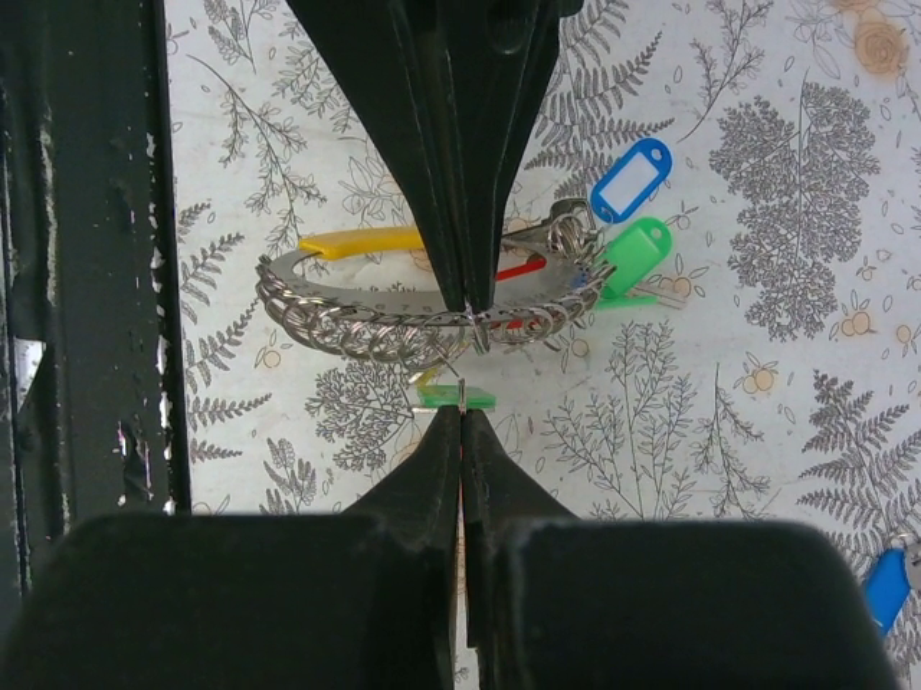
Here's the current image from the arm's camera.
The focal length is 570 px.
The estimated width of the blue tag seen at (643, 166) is 22 mm.
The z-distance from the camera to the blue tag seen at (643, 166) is 267 mm.
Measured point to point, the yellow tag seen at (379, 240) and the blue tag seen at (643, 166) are 131 mm apart.
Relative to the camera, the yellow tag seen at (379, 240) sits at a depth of 241 mm.
